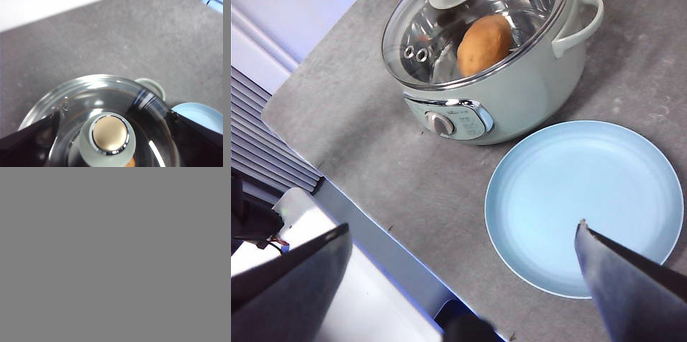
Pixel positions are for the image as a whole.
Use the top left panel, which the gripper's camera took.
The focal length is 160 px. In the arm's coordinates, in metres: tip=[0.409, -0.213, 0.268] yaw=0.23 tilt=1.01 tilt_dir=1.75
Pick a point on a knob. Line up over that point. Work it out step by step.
Knob: at (108, 133)
Where the gripper would land: (109, 137)
Error right in the picture ≈ -0.001 m
Error up in the picture ≈ 0.004 m
Picture right, in the arm's axes = (cos(yaw), sin(yaw)) = (cos(0.23), sin(0.23)) = (0.974, 0.228)
Picture up, in the arm's axes = (-sin(yaw), cos(yaw)) = (-0.228, 0.974)
Move = error right * picture right + error up * picture up = -0.001 * (0.974, 0.228) + 0.004 * (-0.228, 0.974) = (-0.002, 0.004) m
New position = tip + move = (0.409, -0.213) + (-0.002, 0.004) = (0.407, -0.209) m
Length of the move = sqrt((-0.002)^2 + 0.004^2) = 0.004 m
Lined up before moving (within 0.02 m)? 0.004 < 0.02, so yes
